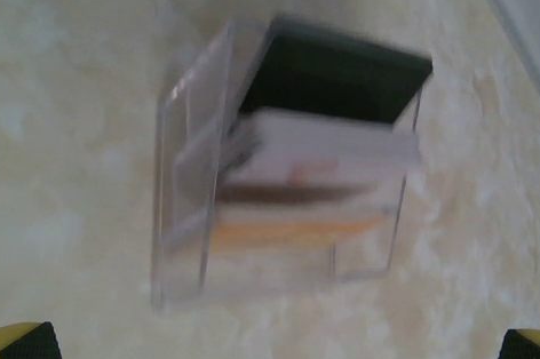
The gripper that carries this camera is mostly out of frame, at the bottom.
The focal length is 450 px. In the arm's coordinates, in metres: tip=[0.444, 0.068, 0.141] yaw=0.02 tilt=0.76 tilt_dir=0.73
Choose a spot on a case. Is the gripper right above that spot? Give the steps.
Case: at (185, 181)
Going straight down, the gripper lands at: (110, 265)
Offset right in the image: about 0.033 m
Offset up in the image: about 0.037 m
Image right, in the arm's axes = (cos(yaw), sin(yaw)) = (cos(0.02), sin(0.02)) = (1.000, 0.020)
Image up, in the arm's axes = (-sin(yaw), cos(yaw)) = (-0.020, 1.000)
Move = offset right * image right + offset up * image up = 0.033 * (1.000, 0.020) + 0.037 * (-0.020, 1.000) = (0.032, 0.038) m
Target = tip + move = (0.444, 0.068) + (0.032, 0.038) = (0.476, 0.106) m
Distance to move = sqrt(0.032^2 + 0.038^2) = 0.050 m
Lined up (within 0.02 m)? 0.050 >= 0.02, so no
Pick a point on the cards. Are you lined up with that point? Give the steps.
Cards: at (317, 152)
Going straight down, the gripper lands at: (110, 265)
Offset right in the image: about 0.055 m
Offset up in the image: about 0.048 m
Image right, in the arm's axes = (cos(yaw), sin(yaw)) = (cos(0.02), sin(0.02)) = (1.000, 0.020)
Image up, in the arm's axes = (-sin(yaw), cos(yaw)) = (-0.020, 1.000)
Move = offset right * image right + offset up * image up = 0.055 * (1.000, 0.020) + 0.048 * (-0.020, 1.000) = (0.054, 0.049) m
Target = tip + move = (0.444, 0.068) + (0.054, 0.049) = (0.498, 0.117) m
Distance to move = sqrt(0.054^2 + 0.049^2) = 0.073 m
Lined up (within 0.02 m)? 0.073 >= 0.02, so no
